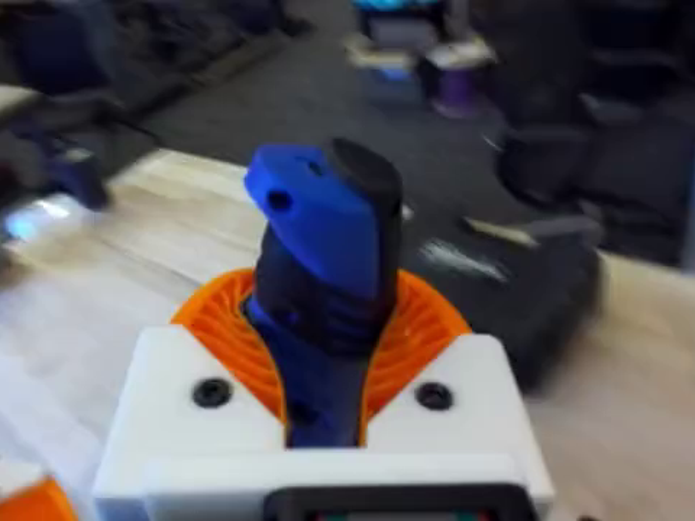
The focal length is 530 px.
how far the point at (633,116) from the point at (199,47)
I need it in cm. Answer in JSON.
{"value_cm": 367.6}
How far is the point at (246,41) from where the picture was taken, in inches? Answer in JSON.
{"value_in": 188.8}
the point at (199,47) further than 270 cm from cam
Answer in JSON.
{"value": true}
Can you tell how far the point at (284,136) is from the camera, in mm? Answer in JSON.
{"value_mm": 3294}
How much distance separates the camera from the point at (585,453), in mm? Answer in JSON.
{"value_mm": 457}
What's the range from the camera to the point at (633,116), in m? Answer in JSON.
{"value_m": 1.810}
